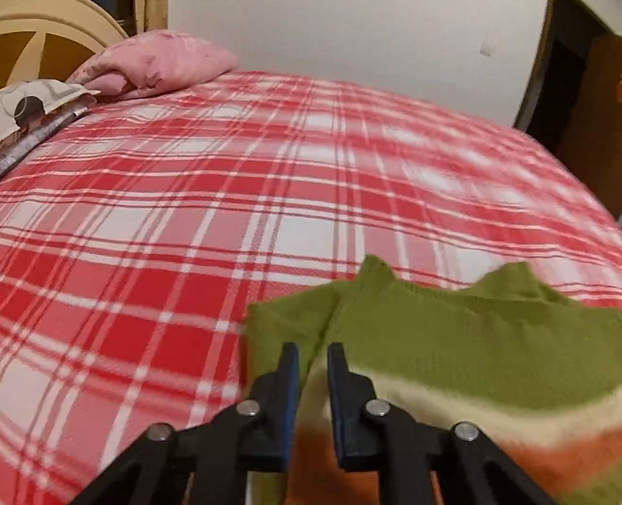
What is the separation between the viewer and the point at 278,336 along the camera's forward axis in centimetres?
14.5

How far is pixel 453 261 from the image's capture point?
24.0cm

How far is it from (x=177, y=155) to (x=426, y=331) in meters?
0.324

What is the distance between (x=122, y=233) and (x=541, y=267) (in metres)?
0.430

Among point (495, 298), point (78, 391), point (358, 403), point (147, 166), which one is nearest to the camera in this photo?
point (358, 403)

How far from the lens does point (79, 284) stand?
16.6 centimetres

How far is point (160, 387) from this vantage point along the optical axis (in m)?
0.128

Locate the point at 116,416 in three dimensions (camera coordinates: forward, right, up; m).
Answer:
(0.109, -0.103, -0.083)

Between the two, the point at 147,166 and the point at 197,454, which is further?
the point at 147,166

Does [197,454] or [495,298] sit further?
[495,298]

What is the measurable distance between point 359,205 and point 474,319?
149mm

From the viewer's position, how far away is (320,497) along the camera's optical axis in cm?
8.3

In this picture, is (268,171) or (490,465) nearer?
(490,465)

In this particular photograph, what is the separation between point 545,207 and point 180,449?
22.97 inches

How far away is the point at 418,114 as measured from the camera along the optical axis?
687 mm

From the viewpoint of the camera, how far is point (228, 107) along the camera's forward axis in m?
0.487

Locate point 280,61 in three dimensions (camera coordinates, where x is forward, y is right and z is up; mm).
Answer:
(1469, -178, 1154)

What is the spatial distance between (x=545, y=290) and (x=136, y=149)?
19.42 inches

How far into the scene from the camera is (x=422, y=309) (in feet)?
0.562

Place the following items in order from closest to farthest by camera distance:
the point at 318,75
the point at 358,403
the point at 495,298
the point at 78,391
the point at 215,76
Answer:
1. the point at 358,403
2. the point at 78,391
3. the point at 495,298
4. the point at 215,76
5. the point at 318,75

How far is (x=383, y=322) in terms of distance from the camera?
16.0 cm

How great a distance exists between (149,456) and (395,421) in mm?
64

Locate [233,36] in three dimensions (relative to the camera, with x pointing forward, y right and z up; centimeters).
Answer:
(132.1, -44.6, 128.4)
